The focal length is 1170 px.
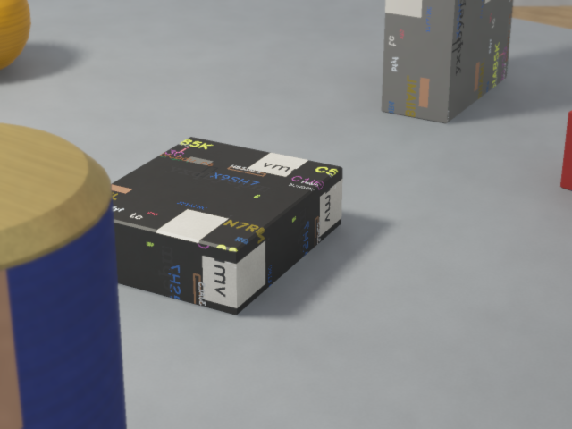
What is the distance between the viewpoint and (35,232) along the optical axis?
194 mm

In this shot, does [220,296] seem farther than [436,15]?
No

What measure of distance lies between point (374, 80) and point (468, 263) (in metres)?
0.22

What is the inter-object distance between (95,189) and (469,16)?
0.41 meters

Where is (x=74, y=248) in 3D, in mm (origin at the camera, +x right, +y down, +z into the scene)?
(-36, 6, 200)

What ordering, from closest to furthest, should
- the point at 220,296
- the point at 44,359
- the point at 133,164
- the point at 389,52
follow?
the point at 44,359 < the point at 220,296 < the point at 133,164 < the point at 389,52

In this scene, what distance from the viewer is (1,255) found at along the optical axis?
0.19 m

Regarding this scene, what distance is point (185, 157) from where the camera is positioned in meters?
0.48

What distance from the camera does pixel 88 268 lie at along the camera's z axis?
205 mm

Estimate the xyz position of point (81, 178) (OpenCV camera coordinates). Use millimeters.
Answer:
(-37, -7, 211)

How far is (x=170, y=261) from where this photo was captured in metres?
0.42

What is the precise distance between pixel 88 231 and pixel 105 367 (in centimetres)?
2.9

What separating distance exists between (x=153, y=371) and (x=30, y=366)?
181 millimetres

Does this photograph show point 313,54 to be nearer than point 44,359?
No

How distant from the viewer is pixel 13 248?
0.626ft

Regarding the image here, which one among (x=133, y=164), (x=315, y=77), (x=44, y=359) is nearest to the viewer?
(x=44, y=359)

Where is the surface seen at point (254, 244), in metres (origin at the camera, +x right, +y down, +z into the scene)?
(-0.011, 0.011, 0.412)

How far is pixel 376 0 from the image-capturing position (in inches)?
31.98

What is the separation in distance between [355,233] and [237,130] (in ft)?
0.42

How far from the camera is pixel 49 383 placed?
0.20m

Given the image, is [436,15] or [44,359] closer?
[44,359]

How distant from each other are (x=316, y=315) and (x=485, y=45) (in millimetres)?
254

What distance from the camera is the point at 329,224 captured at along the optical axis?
46.8cm
